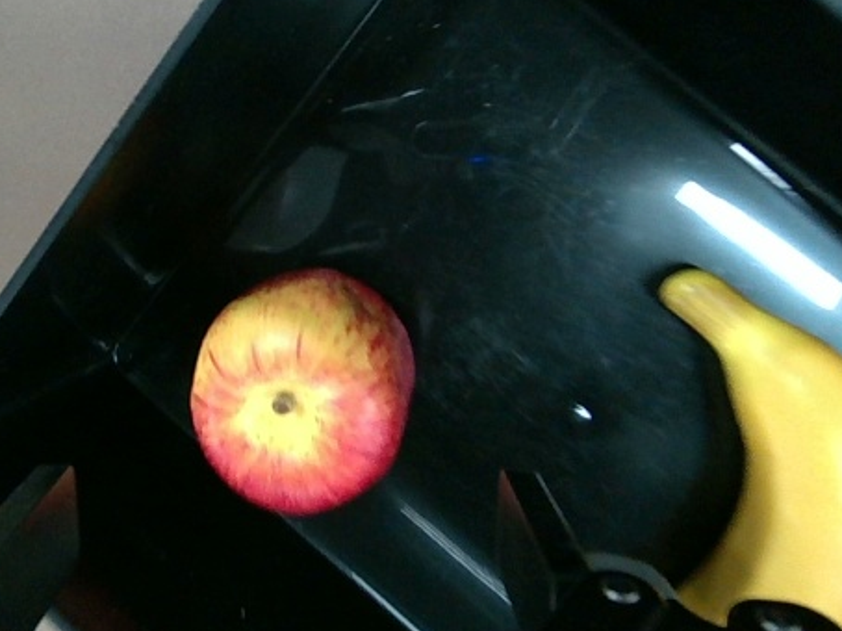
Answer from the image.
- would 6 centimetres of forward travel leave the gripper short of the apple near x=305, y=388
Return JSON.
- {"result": false}
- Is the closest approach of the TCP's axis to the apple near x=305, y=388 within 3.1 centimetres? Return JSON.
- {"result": true}
